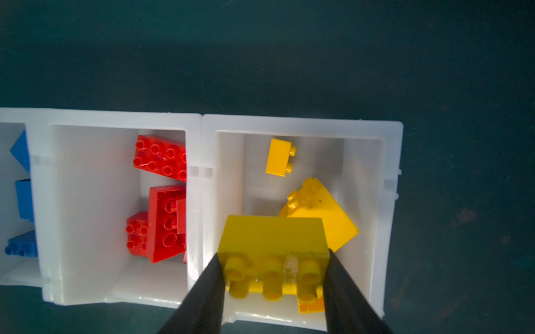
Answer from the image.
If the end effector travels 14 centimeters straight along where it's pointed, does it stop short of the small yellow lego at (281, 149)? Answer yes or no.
No
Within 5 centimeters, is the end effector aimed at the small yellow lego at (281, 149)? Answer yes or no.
Yes
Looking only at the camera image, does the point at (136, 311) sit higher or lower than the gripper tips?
Lower
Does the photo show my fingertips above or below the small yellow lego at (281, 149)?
Below
